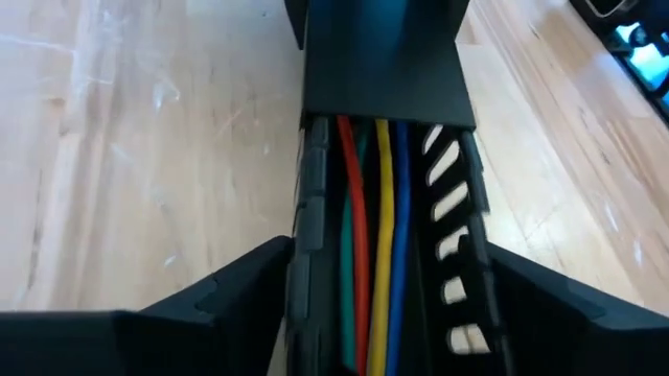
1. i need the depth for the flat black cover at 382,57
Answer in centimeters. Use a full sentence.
The flat black cover at 382,57 lies at roughly 10.6 centimeters from the camera.
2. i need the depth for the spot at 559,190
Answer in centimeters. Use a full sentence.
The spot at 559,190 lies at roughly 16.3 centimeters from the camera.
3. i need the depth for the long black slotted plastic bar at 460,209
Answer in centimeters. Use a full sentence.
The long black slotted plastic bar at 460,209 lies at roughly 9.5 centimeters from the camera.
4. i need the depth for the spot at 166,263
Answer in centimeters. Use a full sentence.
The spot at 166,263 lies at roughly 10.6 centimeters from the camera.
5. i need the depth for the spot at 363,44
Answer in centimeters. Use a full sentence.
The spot at 363,44 lies at roughly 10.8 centimeters from the camera.
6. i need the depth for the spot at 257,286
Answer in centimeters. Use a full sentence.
The spot at 257,286 lies at roughly 7.4 centimeters from the camera.
